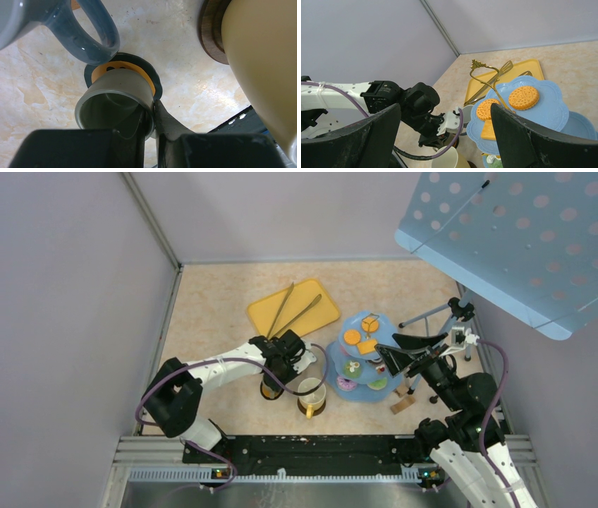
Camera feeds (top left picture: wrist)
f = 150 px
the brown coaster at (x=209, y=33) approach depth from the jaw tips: 3.7 centimetres.
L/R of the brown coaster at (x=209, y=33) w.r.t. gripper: Right.
